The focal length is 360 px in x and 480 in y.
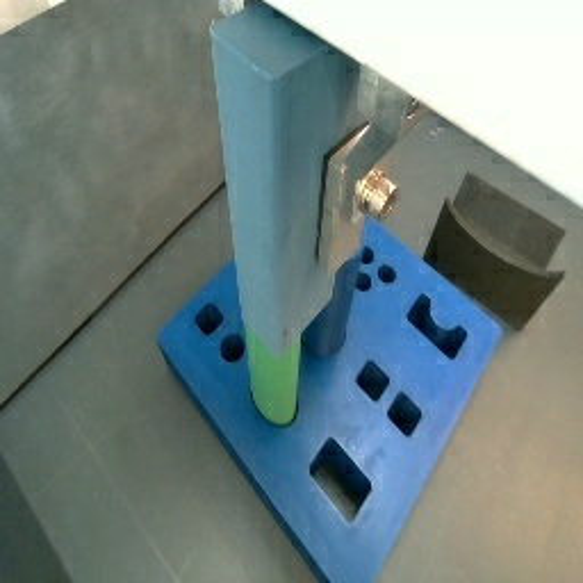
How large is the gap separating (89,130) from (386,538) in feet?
1.329

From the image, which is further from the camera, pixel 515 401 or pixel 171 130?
pixel 171 130

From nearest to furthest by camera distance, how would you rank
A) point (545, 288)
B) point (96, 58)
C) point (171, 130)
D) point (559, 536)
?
point (559, 536) < point (545, 288) < point (96, 58) < point (171, 130)

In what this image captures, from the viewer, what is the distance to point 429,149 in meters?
0.523

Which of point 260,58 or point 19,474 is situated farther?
point 19,474

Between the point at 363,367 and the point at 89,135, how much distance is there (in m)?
0.336

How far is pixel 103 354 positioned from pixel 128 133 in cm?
18.8

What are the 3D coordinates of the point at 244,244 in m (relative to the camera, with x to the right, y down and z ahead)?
(-0.015, -0.014, 0.139)

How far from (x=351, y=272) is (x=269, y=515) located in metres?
0.175

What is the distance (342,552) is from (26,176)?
15.09 inches

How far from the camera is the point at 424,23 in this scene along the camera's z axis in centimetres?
7.0

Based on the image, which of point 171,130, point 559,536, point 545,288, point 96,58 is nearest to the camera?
point 559,536

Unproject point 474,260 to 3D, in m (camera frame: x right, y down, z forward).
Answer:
(0.206, -0.027, 0.384)

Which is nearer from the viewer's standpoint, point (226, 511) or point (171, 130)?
point (226, 511)

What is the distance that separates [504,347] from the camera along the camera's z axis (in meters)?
0.380

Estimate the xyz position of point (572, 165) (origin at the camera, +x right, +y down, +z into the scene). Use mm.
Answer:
(50, -17, 61)

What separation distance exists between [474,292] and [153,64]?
422 millimetres

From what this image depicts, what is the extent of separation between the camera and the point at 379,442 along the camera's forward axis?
28.3 cm

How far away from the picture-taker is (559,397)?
0.355 m

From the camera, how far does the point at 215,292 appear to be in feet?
1.132

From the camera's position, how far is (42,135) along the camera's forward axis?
35.5cm

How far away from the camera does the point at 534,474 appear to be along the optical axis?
32.2 cm

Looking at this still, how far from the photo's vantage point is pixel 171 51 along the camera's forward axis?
431mm
